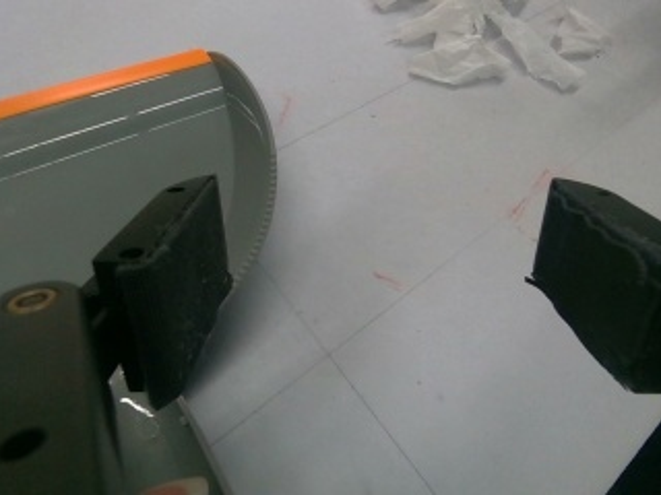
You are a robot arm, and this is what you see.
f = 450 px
Less than 30 cm from the camera: is that where the dustpan at x=73, y=174 is? (yes/no) Yes.
What depth would a depth sensor at the camera report for point x=257, y=382? (in centimeters) Around 17.0 cm.
Tell me the distance between the camera and point x=517, y=273. (in centimeters) Around 20.1 cm.
